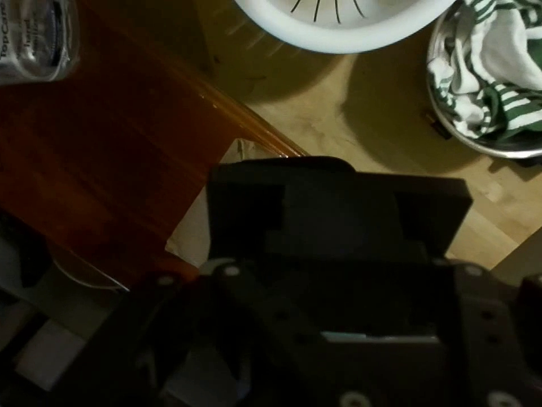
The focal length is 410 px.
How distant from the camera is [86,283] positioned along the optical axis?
1053mm

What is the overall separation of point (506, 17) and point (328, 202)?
1.390 ft

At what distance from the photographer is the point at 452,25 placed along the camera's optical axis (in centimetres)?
47.2

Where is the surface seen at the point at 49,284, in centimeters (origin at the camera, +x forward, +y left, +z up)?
(125.7, 69.0, -25.1)

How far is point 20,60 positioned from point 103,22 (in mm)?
110

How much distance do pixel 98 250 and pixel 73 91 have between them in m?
0.185

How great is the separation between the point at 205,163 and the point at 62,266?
776 millimetres

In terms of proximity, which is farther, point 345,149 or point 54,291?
point 54,291

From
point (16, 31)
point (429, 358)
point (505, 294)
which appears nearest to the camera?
point (429, 358)

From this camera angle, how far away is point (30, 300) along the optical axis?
1.298m

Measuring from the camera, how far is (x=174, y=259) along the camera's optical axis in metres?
0.489

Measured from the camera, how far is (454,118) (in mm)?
473

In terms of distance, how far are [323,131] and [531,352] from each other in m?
0.485

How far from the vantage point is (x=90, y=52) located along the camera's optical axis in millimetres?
406

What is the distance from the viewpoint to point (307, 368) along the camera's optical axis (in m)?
0.077

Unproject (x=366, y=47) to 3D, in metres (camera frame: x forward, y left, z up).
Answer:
(0.402, -0.090, 0.149)

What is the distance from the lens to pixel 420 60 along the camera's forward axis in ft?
1.791

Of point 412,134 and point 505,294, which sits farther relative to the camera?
point 412,134

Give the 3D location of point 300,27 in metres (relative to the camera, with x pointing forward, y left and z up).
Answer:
(0.397, -0.027, 0.167)

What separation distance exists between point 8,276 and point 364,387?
141.3 cm

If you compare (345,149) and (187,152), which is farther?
(345,149)

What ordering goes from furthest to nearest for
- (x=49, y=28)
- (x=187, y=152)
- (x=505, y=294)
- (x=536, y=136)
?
(x=536, y=136), (x=187, y=152), (x=49, y=28), (x=505, y=294)

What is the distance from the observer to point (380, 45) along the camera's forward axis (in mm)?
401
